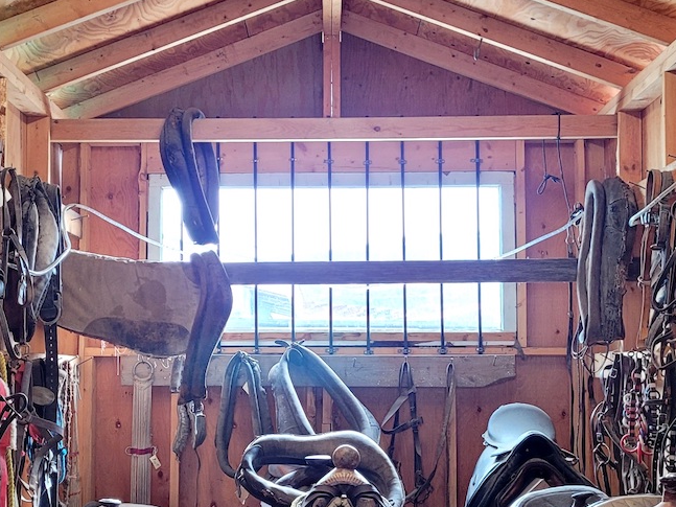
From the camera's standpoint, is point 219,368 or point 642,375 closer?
point 642,375

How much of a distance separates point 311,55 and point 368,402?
2.06 meters

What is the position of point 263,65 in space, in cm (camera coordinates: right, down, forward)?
(-44, -111, 594)

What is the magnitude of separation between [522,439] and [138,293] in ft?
6.28

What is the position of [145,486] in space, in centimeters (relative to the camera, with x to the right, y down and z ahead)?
(-106, 129, 545)

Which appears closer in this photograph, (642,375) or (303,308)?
(642,375)

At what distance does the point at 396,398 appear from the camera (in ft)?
18.2

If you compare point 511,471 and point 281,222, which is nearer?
point 511,471

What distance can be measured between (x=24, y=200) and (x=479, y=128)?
252cm

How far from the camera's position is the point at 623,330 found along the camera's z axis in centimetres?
457

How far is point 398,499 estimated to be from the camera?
154 inches

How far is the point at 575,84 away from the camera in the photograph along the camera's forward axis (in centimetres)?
565

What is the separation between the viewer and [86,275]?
424 centimetres

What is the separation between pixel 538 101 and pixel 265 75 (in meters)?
1.59

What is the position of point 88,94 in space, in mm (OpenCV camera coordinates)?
(-1425, -902, 5687)

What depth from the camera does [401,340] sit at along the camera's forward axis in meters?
5.63

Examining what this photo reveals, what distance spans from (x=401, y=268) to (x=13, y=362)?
179cm

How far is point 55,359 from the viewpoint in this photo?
4246 millimetres

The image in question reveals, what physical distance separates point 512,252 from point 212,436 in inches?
77.0

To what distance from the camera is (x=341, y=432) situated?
411cm

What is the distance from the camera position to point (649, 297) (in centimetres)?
455
